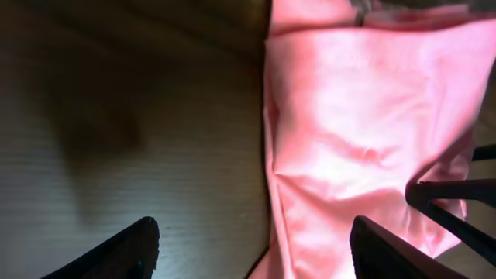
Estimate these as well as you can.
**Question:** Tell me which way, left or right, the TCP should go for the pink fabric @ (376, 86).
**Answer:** Right

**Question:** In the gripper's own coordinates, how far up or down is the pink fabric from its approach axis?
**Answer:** 3.4 cm up

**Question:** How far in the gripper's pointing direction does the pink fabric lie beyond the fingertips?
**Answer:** About 8.2 cm

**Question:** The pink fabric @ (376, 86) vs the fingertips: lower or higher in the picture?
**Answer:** Higher

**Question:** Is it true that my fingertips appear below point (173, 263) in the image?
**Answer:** No

